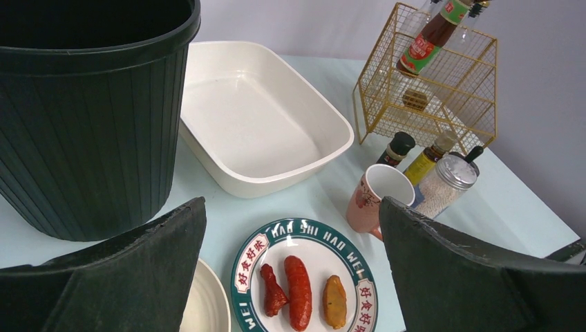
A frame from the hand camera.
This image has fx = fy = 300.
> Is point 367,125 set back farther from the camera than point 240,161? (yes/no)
Yes.
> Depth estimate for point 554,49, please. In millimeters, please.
707 mm.
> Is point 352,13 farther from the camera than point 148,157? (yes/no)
Yes.
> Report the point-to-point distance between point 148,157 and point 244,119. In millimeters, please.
309 mm.
